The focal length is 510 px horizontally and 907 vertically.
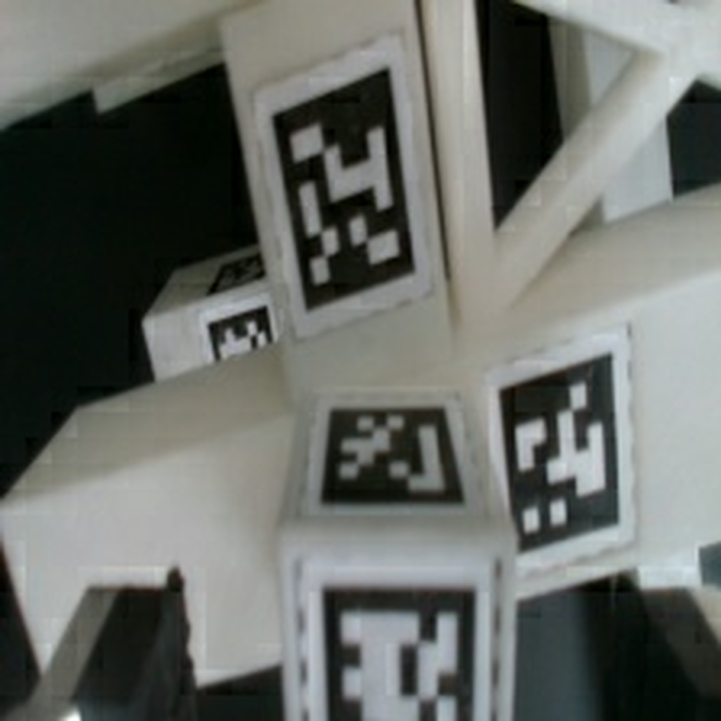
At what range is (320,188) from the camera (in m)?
0.084

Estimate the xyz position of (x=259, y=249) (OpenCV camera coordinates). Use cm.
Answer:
(-3.8, -2.1, 18.2)

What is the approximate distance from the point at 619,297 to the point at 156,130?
15.5 cm

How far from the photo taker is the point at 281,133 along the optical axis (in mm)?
82

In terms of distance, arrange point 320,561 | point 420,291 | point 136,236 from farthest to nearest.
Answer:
1. point 136,236
2. point 420,291
3. point 320,561

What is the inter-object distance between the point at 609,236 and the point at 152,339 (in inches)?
5.21

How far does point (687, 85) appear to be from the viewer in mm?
88

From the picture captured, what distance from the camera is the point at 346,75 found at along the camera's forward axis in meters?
0.081

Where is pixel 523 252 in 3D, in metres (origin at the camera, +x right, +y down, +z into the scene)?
(0.029, -0.011, 0.093)

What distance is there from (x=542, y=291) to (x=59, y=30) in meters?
0.085

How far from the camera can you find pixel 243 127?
82 millimetres

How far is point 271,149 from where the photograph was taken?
0.083 meters

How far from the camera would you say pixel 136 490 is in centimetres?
9.5

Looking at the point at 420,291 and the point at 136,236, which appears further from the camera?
the point at 136,236

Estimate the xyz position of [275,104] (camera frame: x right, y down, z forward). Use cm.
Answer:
(-1.4, -2.3, 8.1)

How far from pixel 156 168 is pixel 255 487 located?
117 mm

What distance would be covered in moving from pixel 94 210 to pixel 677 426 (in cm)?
18.6

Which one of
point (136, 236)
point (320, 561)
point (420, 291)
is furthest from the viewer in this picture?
point (136, 236)

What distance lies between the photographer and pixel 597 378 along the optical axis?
0.297 ft

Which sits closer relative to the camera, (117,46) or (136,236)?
(117,46)

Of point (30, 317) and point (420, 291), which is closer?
point (420, 291)

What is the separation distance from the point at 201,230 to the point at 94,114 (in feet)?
0.138

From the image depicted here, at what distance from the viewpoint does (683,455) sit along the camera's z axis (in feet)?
0.305
